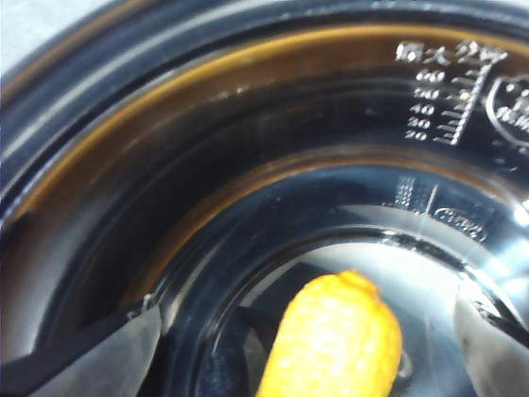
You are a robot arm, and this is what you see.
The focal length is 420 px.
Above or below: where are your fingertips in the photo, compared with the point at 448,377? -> Above.
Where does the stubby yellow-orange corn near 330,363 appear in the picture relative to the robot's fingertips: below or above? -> Below.
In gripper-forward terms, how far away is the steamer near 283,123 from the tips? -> 30mm.
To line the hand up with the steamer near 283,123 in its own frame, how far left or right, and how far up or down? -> 9mm to the left, 53mm up.
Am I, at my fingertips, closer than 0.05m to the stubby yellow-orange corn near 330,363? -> Yes.
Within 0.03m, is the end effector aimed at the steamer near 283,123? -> No.
